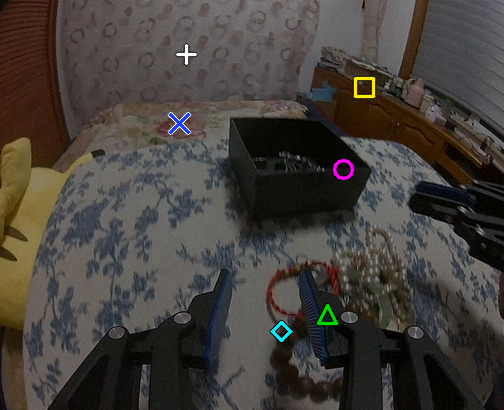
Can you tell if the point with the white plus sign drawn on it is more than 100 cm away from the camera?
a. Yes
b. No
a.
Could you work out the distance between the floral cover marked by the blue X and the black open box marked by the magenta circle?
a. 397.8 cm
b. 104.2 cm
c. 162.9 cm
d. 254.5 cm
b.
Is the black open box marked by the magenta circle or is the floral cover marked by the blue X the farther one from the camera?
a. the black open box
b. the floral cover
b.
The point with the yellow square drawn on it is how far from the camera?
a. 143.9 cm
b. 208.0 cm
a.
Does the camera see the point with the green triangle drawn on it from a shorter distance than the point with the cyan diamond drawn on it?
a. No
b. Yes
b.
